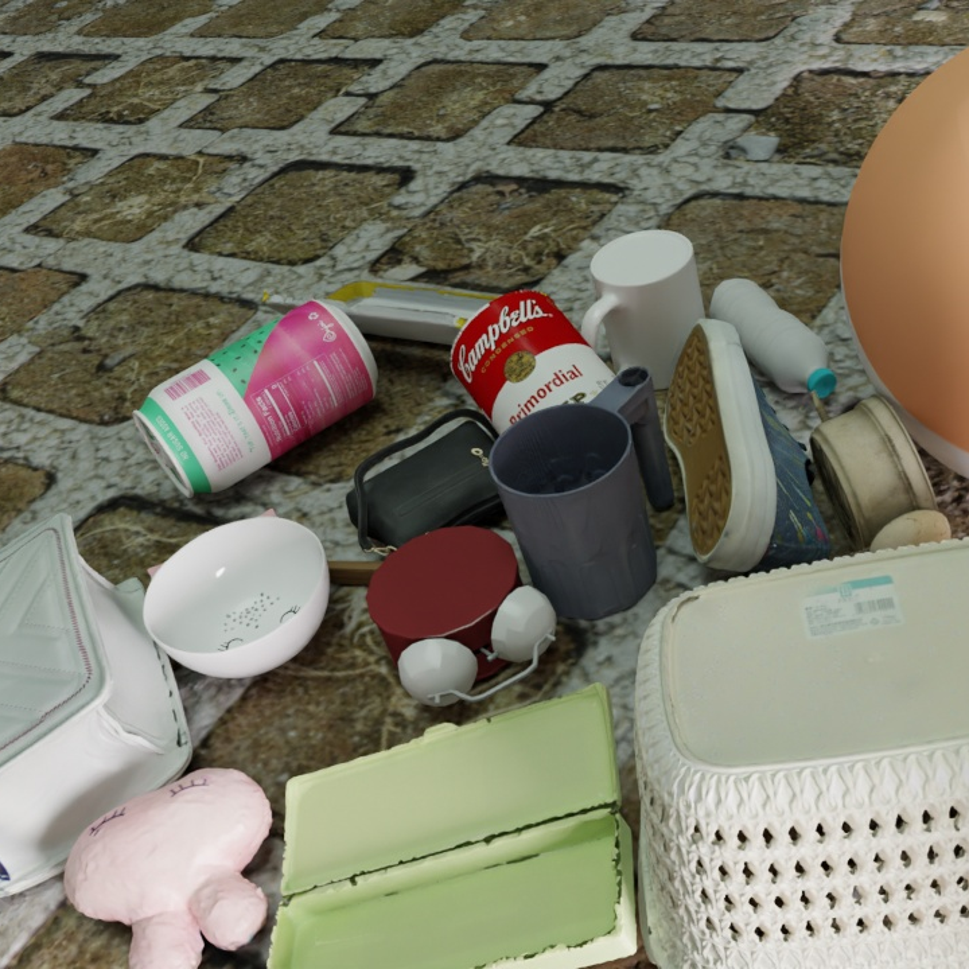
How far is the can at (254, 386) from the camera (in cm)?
92.0
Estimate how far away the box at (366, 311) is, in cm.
99.7
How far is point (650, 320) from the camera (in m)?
0.85
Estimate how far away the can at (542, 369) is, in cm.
82.0
